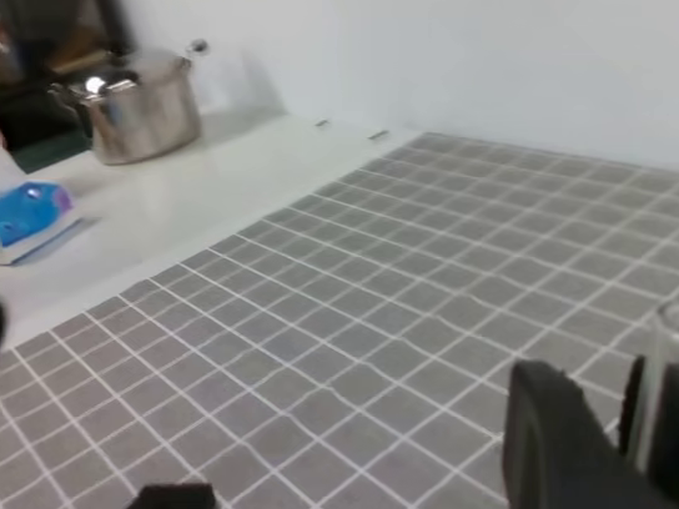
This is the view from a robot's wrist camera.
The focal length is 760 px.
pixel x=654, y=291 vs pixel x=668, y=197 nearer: pixel x=654, y=291
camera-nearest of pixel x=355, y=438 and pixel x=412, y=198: pixel x=355, y=438
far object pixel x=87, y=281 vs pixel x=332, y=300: pixel x=87, y=281
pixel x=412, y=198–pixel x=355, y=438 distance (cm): 39.1
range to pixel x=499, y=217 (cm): 76.4
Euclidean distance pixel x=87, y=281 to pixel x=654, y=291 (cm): 58.2
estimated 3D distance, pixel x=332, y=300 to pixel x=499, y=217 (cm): 19.9
